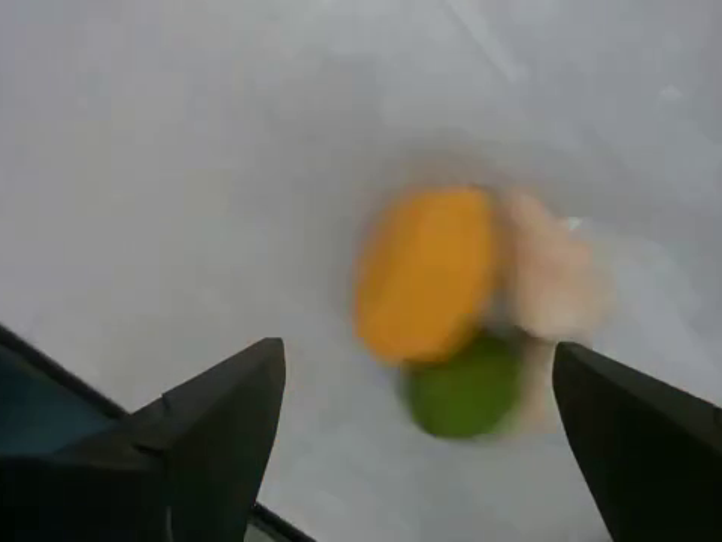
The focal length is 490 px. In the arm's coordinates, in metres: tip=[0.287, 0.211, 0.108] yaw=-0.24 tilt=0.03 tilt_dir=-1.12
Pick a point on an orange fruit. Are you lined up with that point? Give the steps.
Orange fruit: pixel (424, 274)
Going straight down, the gripper lands at: (406, 258)
Offset right in the picture ≈ 0.007 m
Offset up in the picture ≈ -0.006 m
Picture right, in the arm's axes = (cos(yaw), sin(yaw)) = (cos(-0.24), sin(-0.24)) = (0.971, -0.238)
Picture up, in the arm's axes = (-sin(yaw), cos(yaw)) = (0.238, 0.971)
Move = offset right × picture right + offset up × picture up = 0.007 × (0.971, -0.238) + (-0.006) × (0.238, 0.971) = (0.005, -0.007) m
Target = tip + move = (0.287, 0.211) + (0.005, -0.007) = (0.292, 0.204) m
Distance to move = √(0.005² + (-0.007)²) = 0.009 m
Lined up (within 0.02 m)? 0.009 < 0.02, so yes
